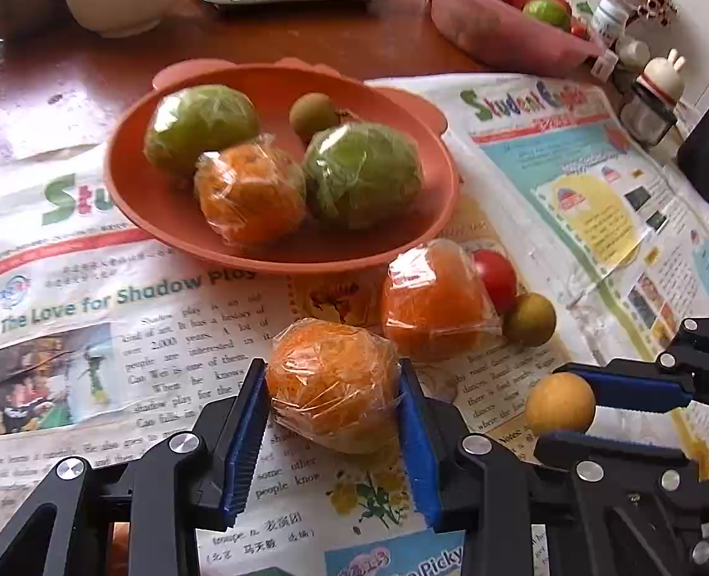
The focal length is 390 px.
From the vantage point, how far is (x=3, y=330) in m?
0.109

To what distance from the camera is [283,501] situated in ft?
0.364

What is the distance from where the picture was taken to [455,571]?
107mm

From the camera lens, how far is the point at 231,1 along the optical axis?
261 mm

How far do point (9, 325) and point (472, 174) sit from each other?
0.246 m

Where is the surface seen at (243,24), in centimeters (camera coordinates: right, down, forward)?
(-9.2, -22.9, 27.2)

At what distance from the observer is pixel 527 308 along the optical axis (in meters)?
0.146

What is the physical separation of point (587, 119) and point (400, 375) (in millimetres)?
344

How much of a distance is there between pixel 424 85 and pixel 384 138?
5.52 inches

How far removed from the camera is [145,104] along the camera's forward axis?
0.505ft

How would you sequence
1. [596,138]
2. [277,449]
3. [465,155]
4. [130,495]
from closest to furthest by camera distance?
[130,495] → [277,449] → [465,155] → [596,138]

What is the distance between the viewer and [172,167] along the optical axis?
0.143 metres

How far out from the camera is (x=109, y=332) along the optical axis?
4.82 inches

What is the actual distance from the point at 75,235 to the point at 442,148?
0.573ft

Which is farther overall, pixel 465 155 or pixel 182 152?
pixel 465 155

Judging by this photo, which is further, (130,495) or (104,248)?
(104,248)

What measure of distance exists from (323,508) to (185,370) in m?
0.067

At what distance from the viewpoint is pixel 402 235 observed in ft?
0.515

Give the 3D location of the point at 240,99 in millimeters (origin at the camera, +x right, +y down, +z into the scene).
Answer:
(-48, -82, 148)

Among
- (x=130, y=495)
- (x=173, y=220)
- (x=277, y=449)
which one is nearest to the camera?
(x=130, y=495)

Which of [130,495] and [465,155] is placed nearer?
[130,495]

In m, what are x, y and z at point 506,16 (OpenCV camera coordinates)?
(0.131, -0.222, 0.246)

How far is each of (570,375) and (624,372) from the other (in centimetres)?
2.6
